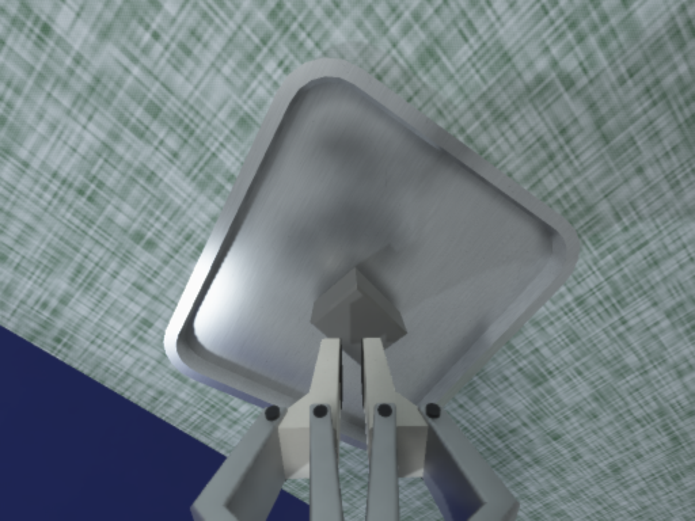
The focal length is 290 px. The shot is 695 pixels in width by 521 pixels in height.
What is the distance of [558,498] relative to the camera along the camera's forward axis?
0.244m

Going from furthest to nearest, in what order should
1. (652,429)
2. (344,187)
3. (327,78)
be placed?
(652,429) > (344,187) > (327,78)

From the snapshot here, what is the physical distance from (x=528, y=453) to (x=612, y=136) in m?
0.228

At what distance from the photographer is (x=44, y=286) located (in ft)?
0.539

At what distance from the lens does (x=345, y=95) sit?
12.9 cm

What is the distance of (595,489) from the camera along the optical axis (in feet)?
0.788

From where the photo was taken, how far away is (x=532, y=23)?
0.123 meters

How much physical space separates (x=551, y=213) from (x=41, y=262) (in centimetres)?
27.2

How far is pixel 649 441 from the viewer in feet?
0.721

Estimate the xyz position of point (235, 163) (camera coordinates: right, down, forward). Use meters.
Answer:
(-0.056, -0.048, 0.142)

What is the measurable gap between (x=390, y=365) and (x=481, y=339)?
5.9 centimetres

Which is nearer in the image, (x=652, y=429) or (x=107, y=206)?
(x=107, y=206)

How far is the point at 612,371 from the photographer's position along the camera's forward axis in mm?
194

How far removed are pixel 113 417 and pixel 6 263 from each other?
0.449 m

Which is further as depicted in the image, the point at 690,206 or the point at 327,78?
the point at 690,206

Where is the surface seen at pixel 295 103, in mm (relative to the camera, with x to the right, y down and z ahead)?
(-24, -71, 130)

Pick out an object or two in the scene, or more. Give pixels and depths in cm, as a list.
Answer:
- block (357,315): 14.3 cm
- tray (376,224): 15.1 cm

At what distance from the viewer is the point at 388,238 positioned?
6.05 inches
